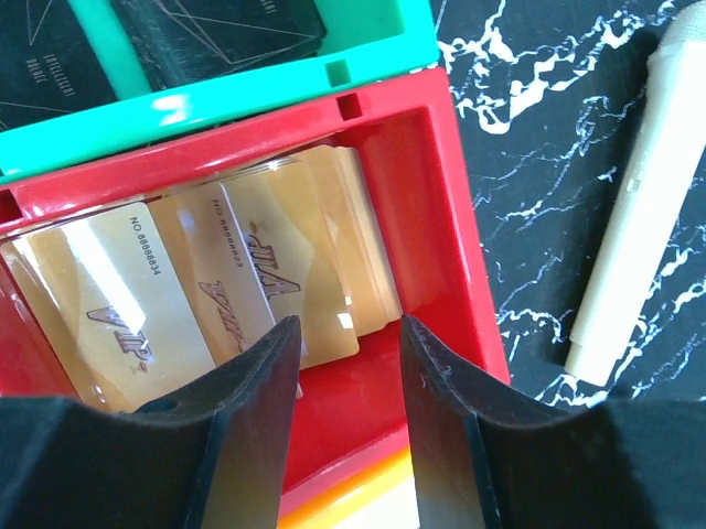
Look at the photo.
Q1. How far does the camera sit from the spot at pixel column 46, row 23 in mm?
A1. roughly 154 mm

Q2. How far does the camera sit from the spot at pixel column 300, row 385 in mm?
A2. roughly 183 mm

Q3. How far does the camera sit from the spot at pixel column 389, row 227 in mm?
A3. roughly 190 mm

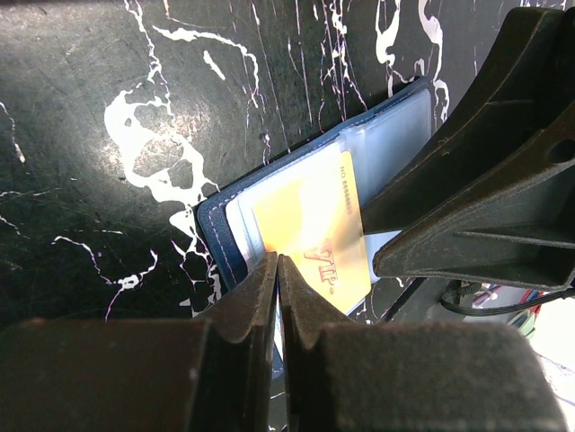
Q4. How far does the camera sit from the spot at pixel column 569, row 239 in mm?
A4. roughly 140 mm

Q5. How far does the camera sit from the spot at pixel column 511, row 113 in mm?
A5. roughly 158 mm

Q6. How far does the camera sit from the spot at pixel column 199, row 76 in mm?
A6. roughly 115 mm

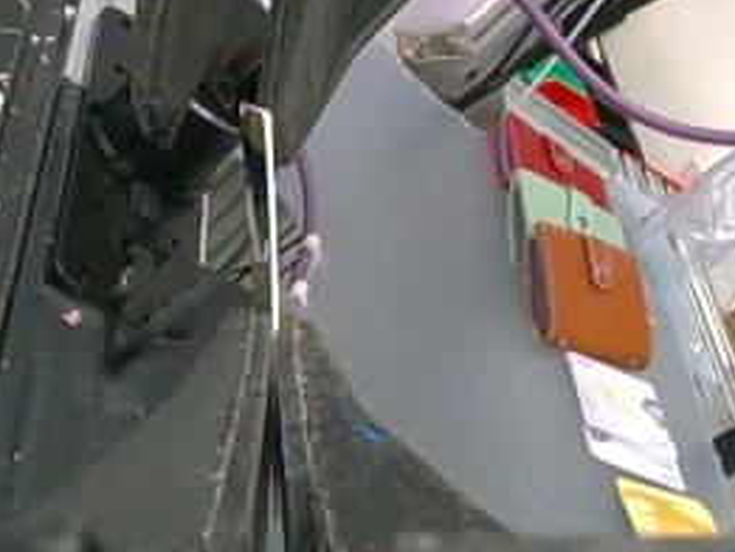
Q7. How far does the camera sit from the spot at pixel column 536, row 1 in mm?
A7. roughly 775 mm

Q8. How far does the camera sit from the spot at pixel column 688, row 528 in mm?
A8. roughly 686 mm

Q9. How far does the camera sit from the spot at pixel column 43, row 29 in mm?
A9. roughly 540 mm

